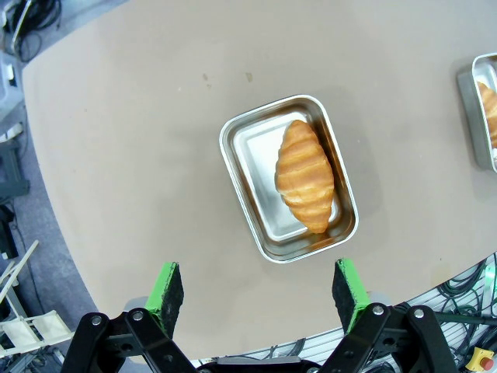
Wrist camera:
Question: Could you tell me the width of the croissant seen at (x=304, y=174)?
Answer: 7.0 centimetres.

